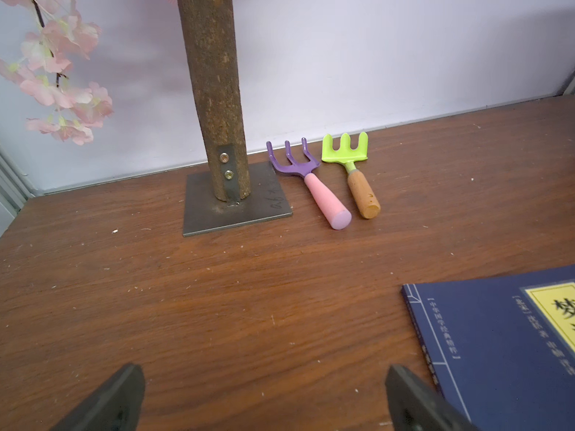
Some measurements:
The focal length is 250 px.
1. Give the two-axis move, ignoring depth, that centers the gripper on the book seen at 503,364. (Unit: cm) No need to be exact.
18 to the right, 8 down
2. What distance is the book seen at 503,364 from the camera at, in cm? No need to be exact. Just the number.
18
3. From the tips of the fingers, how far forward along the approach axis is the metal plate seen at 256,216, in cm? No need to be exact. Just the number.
23
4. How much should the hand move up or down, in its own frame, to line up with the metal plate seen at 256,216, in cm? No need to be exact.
5 down
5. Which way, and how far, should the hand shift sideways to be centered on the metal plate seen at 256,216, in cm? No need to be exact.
1 to the left
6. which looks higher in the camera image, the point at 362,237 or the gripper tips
the point at 362,237
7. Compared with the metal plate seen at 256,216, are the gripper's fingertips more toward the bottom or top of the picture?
bottom
